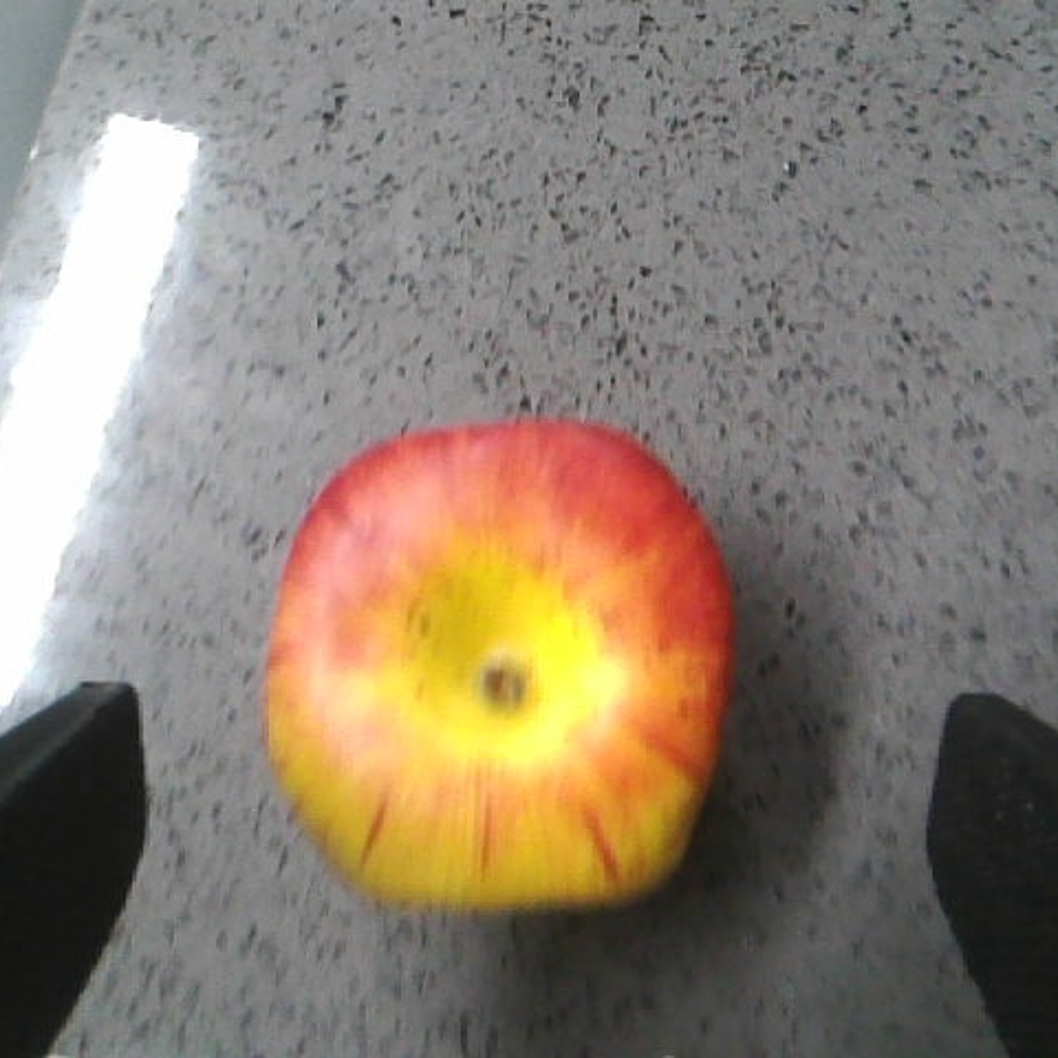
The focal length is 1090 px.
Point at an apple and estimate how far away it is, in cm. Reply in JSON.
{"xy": [499, 666], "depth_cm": 14.1}
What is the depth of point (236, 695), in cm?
20.4
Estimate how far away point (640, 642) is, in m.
0.141
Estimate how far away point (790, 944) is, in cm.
19.9
